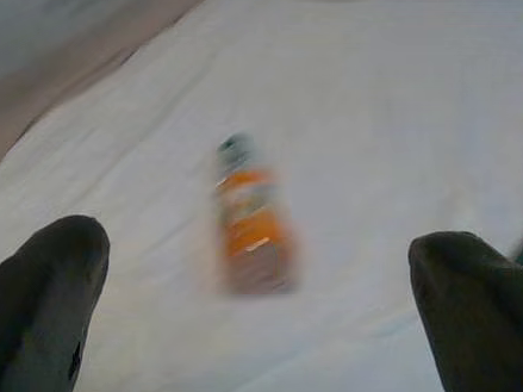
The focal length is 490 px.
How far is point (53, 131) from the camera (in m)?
0.612
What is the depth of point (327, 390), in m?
0.325
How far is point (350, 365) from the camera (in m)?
0.332
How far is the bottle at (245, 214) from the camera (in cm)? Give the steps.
Physical size ≈ 4.9 cm
Edges: (217, 217), (278, 211)
Apparent size = √((278 − 217)² + (217 − 211)²) = 61 px
Distance from the camera = focal length × physical size / apparent size = 490 × 4.9 / 61 = 39.4 cm
